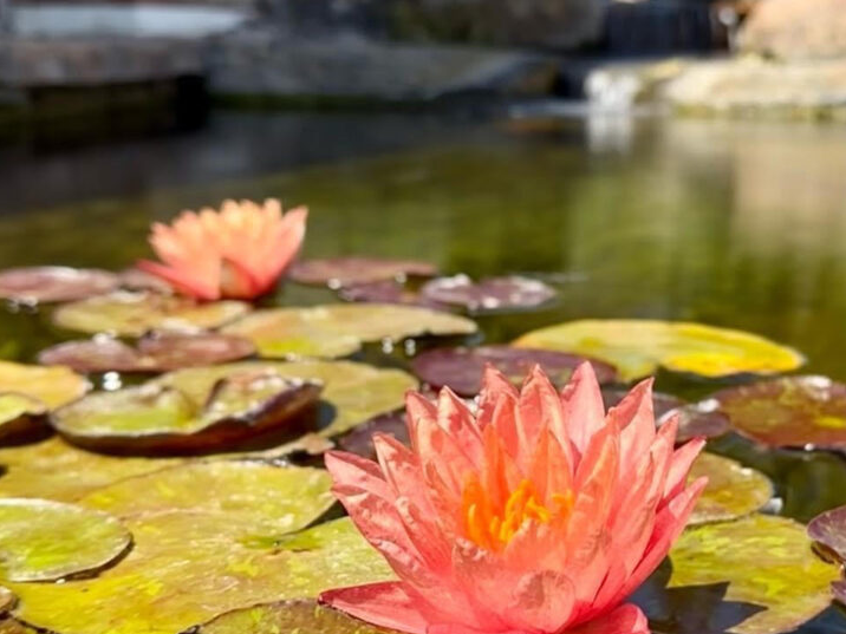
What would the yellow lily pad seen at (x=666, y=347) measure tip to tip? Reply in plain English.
The overall length of the yellow lily pad seen at (x=666, y=347) works out to 156 mm.
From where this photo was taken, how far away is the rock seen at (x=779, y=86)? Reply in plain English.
By my estimate, the rock seen at (x=779, y=86) is 3563 mm from the camera.
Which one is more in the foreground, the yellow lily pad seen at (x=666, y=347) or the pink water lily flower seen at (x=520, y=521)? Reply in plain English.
In the comparison between the yellow lily pad seen at (x=666, y=347) and the pink water lily flower seen at (x=520, y=521), the closer to the camera is the pink water lily flower.
